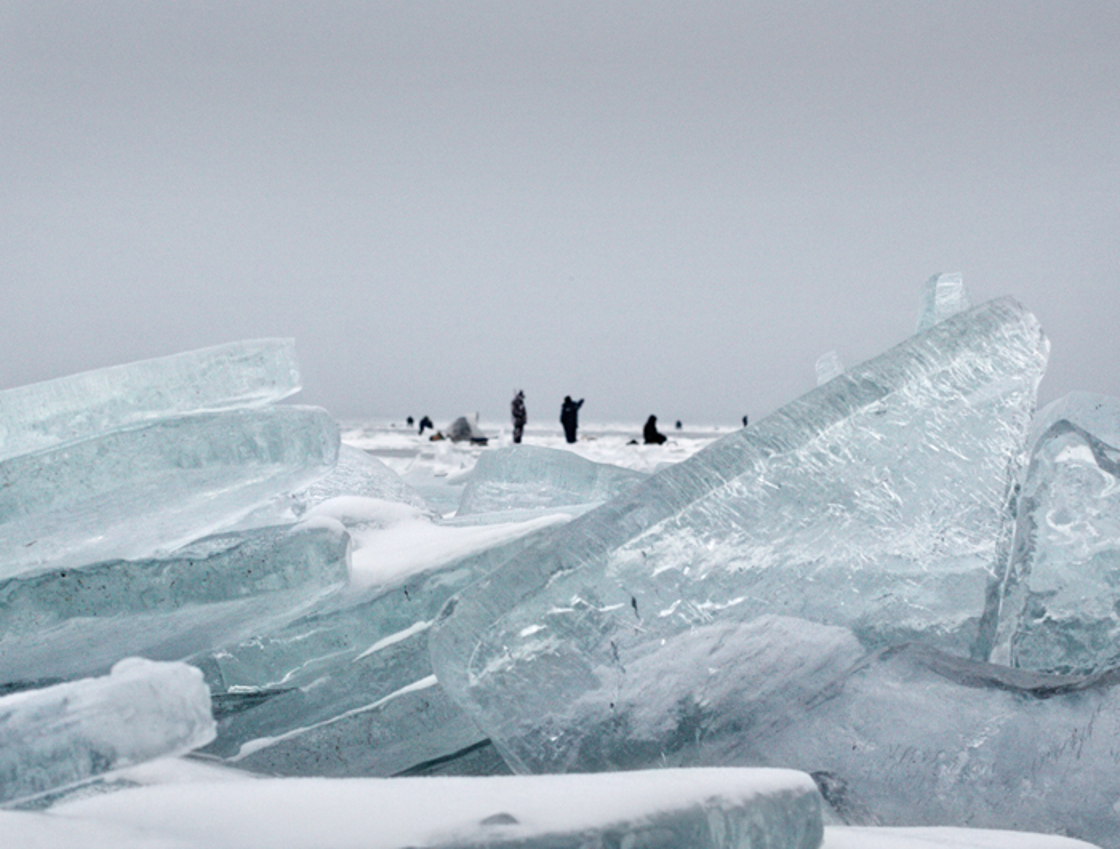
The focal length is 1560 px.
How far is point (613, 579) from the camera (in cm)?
256.8
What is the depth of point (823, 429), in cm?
265.8
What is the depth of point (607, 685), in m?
2.555
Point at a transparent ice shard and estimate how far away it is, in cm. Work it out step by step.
Position in the image: (767, 534)
Opposite edges: (445, 688), (1031, 405)
Size in the image = sqrt((1031 - 445)**2 + (688 - 405)**2) = 651 px
Actual size ~ 110.0 cm
Depth = focal length * actual size / size in the image = 1560 * 110.0 / 651 = 263.6 cm
